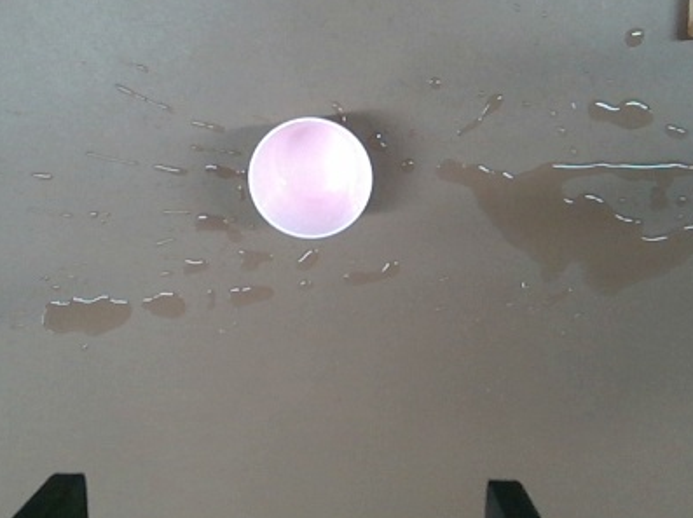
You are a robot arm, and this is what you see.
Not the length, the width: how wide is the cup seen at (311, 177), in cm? Roughly 7.9cm.
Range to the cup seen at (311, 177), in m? That's 0.501m.
